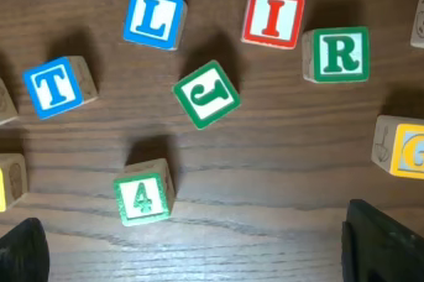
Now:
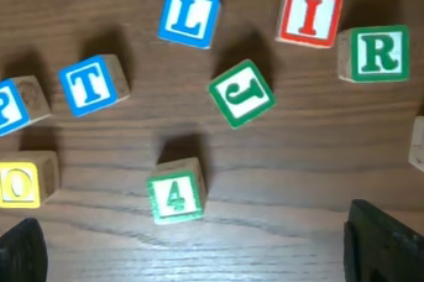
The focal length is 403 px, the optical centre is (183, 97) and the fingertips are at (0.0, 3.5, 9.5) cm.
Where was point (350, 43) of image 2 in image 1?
[312, 45]
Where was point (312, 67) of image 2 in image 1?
[276, 68]
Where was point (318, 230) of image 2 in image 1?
[287, 229]
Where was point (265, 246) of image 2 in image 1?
[234, 246]
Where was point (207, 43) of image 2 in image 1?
[171, 45]
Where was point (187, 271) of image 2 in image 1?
[157, 272]
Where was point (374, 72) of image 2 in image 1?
[336, 72]
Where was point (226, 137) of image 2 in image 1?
[194, 138]
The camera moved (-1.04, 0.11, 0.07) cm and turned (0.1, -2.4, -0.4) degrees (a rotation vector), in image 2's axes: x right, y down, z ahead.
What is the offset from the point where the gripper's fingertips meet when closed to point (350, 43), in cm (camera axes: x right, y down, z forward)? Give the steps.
Match in image 1: (312, 45)
Lens distortion: small
Corrected for the turn = (312, 45) rotated by (-0.1, 2.4, 0.4) degrees = (331, 46)
Parallax in x = 331 - 350 = -19 px
Pixels from centre = 331 - 183 = 148 px
Depth = (focal length × move right - pixels from centre × move ahead) / parallax = (403 × (-1.04) - 148 × 0.07) / (-19) = (-419.12 - 10.36) / (-19) = -429.48 / (-19) = 22.6 cm
Right of the camera = (x - centre x) × depth / focal length = (350 - 183) × 22.6 / 403 = 9.4 cm
Down from the camera = (y - centre y) × depth / focal length = (43 - 97) × 22.6 / 403 = -3.0 cm
Offset = (right, down, depth) - fingertips = (9.4, -3.0, 22.6) - (0.0, 3.5, 9.5) = (9.4, -6.5, 13.1) cm
Would the fingertips close on that exact spot? no
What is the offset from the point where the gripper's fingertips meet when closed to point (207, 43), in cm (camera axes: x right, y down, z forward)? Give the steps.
Match in image 1: (171, 45)
Lens distortion: small
Corrected for the turn = (171, 45) rotated by (-0.1, 2.4, 0.4) degrees = (188, 46)
Parallax in x = 188 - 207 = -19 px
Pixels from centre = 188 - 183 = 5 px
Depth = (focal length × move right - pixels from centre × move ahead) / parallax = (403 × (-1.04) - 5 × 0.07) / (-19) = (-419.12 - 0.35) / (-19) = -419.47 / (-19) = 22.1 cm
Right of the camera = (x - centre x) × depth / focal length = (207 - 183) × 22.1 / 403 = 1.3 cm
Down from the camera = (y - centre y) × depth / focal length = (43 - 97) × 22.1 / 403 = -3.0 cm
Offset = (right, down, depth) - fingertips = (1.3, -3.0, 22.1) - (0.0, 3.5, 9.5) = (1.3, -6.5, 12.6) cm
Would the fingertips close on that exact spot? no
